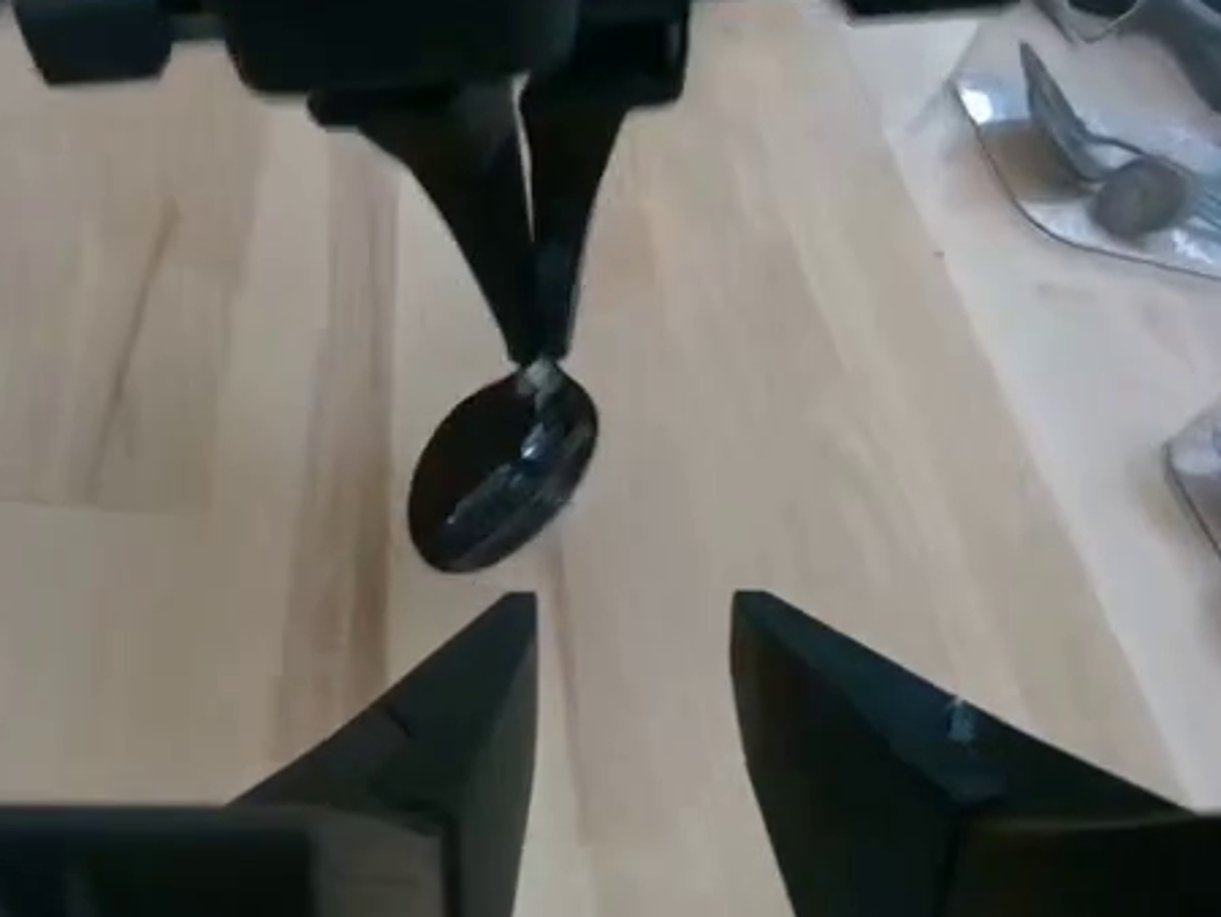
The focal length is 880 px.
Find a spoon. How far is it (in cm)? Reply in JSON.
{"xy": [508, 451], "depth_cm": 19.1}
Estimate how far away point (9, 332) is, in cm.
23.3
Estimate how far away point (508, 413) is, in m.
0.200
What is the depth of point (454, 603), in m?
0.225
